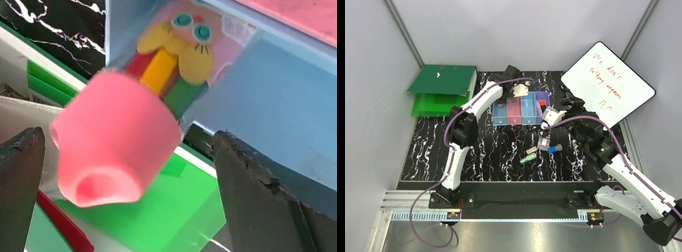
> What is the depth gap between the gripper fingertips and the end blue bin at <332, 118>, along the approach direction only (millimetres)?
It's 28 mm.
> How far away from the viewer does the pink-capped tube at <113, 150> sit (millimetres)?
Maybe 124 mm.
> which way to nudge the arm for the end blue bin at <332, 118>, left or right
Going by the photo, right.
